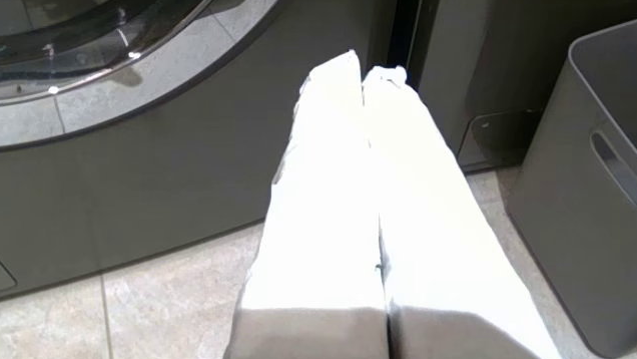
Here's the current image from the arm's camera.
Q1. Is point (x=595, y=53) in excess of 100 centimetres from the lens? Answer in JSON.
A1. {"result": false}

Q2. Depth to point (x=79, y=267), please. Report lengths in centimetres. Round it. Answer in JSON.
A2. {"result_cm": 76}

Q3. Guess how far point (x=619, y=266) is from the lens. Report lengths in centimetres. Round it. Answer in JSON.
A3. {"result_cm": 67}

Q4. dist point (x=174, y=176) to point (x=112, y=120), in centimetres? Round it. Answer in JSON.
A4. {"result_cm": 12}

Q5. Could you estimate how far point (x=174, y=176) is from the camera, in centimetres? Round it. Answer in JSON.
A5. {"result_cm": 69}

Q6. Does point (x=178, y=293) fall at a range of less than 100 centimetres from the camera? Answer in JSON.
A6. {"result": true}

